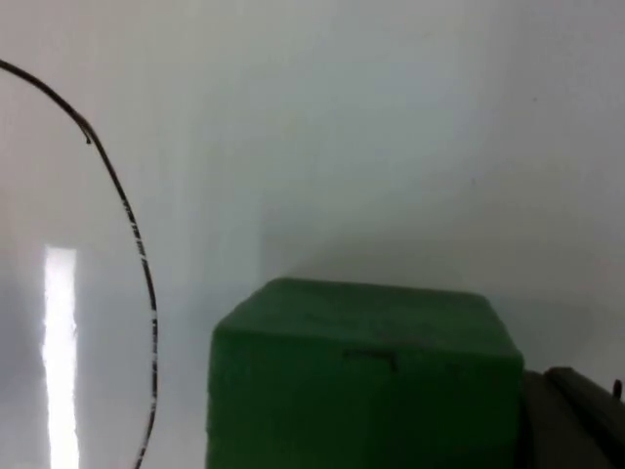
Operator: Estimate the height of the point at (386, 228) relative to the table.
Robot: Its height is 0.0 cm.
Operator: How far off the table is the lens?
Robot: The camera is at 14.0 cm.
